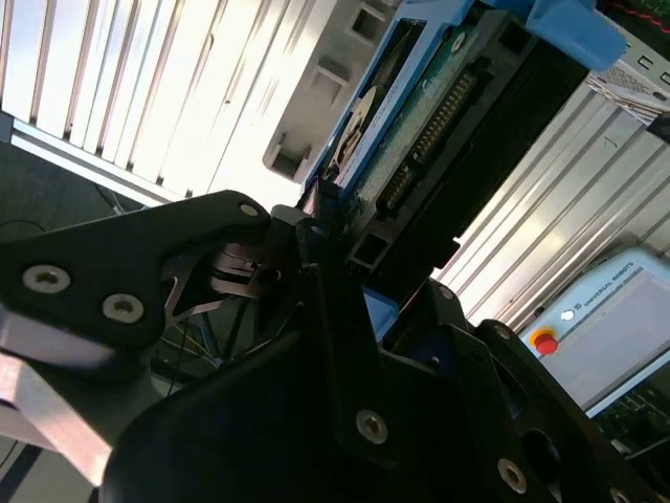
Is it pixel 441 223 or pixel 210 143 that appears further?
pixel 210 143

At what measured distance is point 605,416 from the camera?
1.890 m

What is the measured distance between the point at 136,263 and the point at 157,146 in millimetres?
483

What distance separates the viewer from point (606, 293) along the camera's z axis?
1.817 ft

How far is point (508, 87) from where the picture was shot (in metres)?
0.094

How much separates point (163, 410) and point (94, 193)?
1640 mm

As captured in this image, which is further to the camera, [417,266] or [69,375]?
[417,266]

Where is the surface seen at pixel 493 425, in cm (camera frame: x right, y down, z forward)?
(3.1, 3.5, 8.1)

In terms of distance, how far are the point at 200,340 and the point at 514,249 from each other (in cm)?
147.7

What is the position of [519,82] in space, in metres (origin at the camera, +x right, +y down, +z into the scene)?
(0.042, -0.038, 0.093)

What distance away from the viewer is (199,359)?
5.993 feet

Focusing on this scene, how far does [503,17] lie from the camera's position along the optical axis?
90 millimetres

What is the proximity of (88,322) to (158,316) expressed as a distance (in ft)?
0.036

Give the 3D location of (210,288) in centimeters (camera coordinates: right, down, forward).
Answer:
(-3.3, 1.1, 11.1)

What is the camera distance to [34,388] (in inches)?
2.61

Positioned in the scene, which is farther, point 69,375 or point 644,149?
point 644,149

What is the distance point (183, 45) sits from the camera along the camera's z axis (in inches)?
17.70

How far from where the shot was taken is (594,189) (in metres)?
0.520

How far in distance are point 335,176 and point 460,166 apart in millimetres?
82

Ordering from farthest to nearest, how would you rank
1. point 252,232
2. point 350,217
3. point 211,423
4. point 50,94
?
point 50,94
point 350,217
point 252,232
point 211,423

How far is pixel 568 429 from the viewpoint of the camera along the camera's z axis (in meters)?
0.097

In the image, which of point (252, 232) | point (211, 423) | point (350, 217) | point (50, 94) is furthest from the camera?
point (50, 94)

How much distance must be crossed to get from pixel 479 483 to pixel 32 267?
8.3cm
